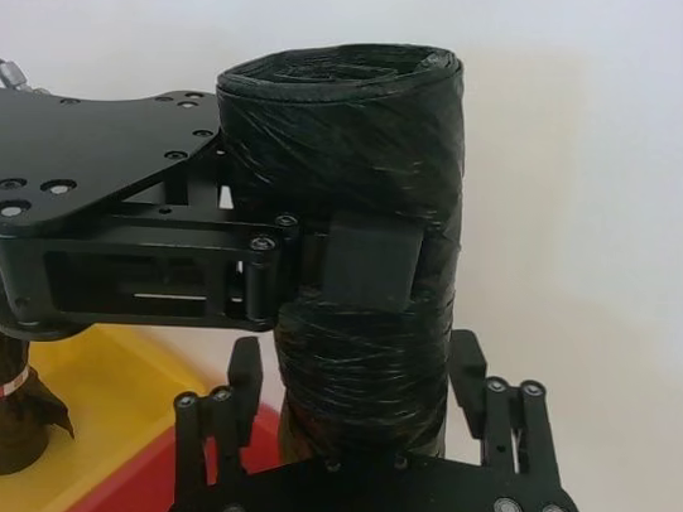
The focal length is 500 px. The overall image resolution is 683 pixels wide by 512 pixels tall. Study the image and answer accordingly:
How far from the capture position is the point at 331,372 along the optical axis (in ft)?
0.408

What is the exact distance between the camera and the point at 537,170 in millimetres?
219

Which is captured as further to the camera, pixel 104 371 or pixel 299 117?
pixel 104 371

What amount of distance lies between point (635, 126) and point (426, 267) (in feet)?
0.446

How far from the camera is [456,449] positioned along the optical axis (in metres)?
0.304

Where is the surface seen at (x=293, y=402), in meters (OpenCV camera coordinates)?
(-0.013, 0.041, 0.139)

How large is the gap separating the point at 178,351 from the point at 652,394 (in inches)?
13.26

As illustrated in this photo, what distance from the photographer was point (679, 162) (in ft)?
0.617

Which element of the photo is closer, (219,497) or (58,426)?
(219,497)

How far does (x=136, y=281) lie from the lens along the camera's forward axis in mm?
102

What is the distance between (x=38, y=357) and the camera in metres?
0.441

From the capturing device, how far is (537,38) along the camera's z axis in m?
0.200

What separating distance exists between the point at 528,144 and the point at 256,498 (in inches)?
7.11

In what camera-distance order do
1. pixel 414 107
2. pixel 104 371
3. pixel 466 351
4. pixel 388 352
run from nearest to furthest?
pixel 414 107 → pixel 388 352 → pixel 466 351 → pixel 104 371

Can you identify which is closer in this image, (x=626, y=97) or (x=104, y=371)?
(x=626, y=97)

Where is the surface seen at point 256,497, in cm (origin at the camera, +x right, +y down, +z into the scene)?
(-1.8, 5.0, 10.4)

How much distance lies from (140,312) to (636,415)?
229mm

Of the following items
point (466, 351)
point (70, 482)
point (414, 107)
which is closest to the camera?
point (414, 107)

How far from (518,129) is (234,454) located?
174 millimetres

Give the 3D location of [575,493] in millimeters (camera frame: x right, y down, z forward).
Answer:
(124, 127, 268)

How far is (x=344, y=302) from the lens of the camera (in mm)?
109

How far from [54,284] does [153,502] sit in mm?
310

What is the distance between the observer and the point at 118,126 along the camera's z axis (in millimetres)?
116
